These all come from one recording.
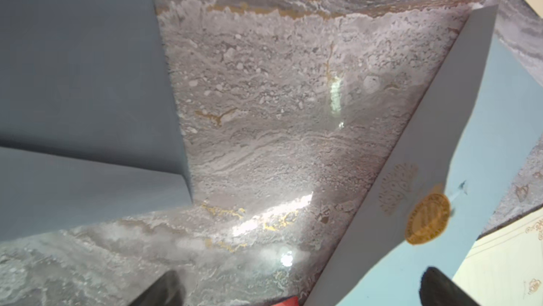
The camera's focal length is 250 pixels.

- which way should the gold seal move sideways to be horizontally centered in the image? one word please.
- left
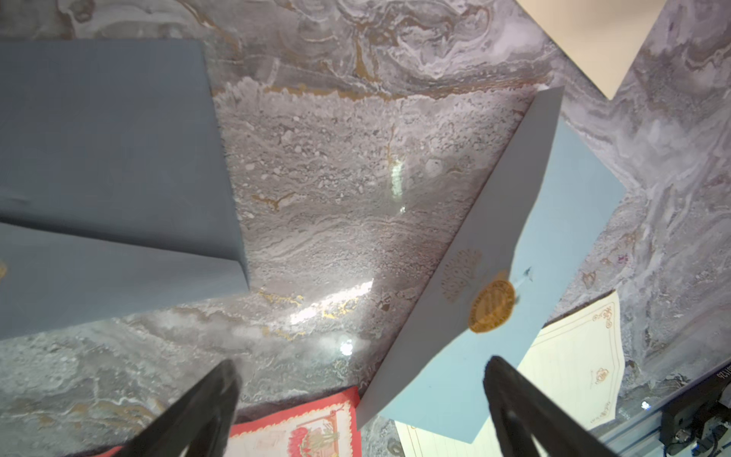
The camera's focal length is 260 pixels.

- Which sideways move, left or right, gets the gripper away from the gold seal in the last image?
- left
